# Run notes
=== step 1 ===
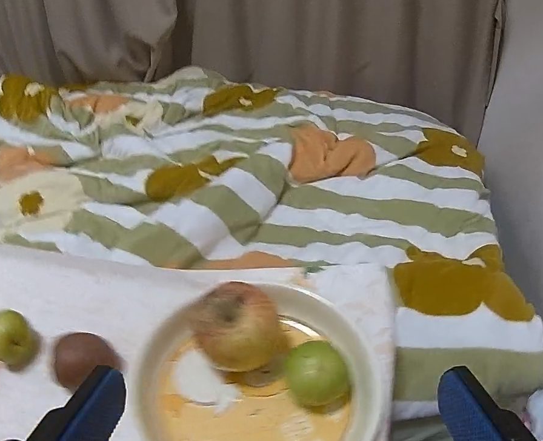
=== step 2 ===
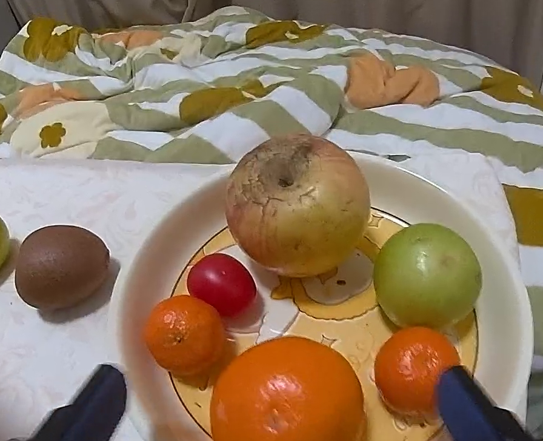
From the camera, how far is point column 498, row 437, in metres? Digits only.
0.063
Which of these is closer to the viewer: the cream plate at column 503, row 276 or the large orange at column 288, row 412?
large orange
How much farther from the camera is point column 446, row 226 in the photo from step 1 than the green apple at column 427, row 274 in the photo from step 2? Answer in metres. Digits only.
0.562
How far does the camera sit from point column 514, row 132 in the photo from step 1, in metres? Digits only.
0.905
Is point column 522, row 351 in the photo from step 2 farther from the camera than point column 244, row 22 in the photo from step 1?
No.
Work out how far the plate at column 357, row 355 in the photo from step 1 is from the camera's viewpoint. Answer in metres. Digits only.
0.287
